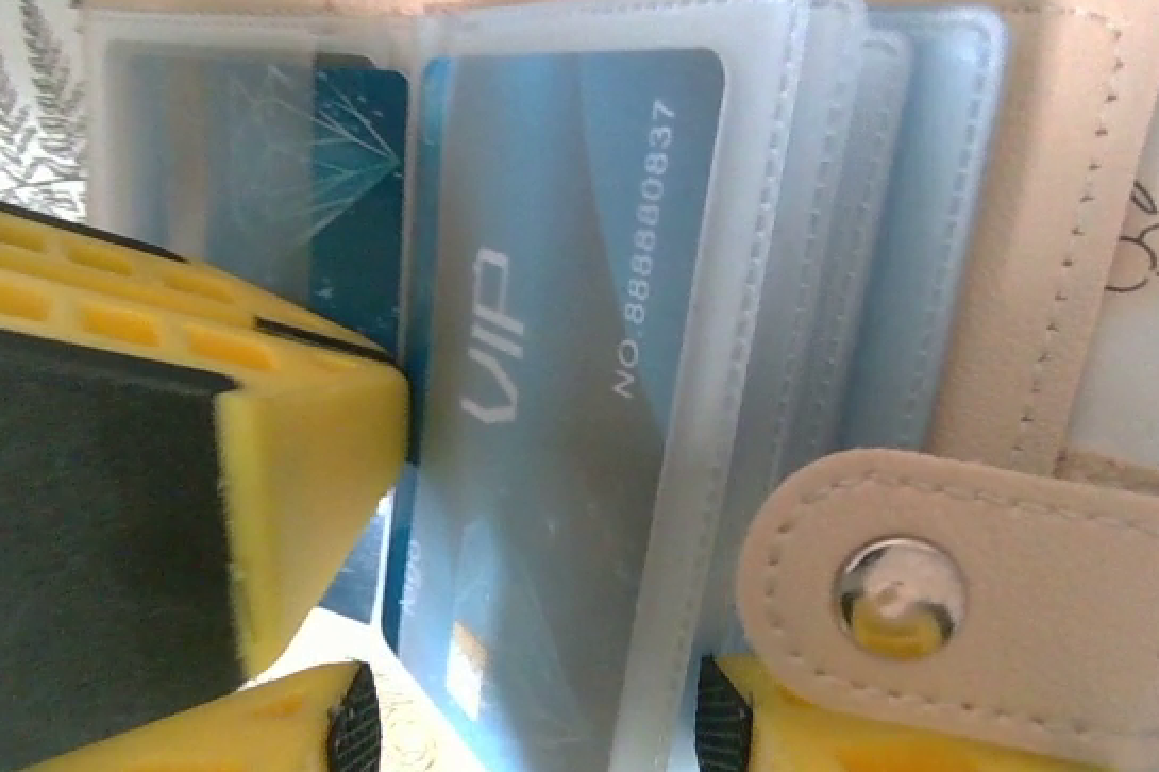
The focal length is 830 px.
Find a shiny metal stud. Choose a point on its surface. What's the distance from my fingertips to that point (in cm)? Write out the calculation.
Where the fingertips would meet: at (540, 696), depth ≈ 9.3 cm
Shiny metal stud: at (898, 592), depth ≈ 6.9 cm
Forward = object depth - fingertip depth = 6.9 - 9.3 = -2.4 cm
Right of the fingertips ≈ 3.0 cm
Down from the fingertips ≈ -1.8 cm
Total distance = √(forward² + right² + down²) = √((-2.4)² + 3.0² + (-1.8)²) = 4.2 cm
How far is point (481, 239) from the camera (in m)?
0.097
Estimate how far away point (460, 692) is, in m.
0.110
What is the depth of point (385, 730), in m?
0.142
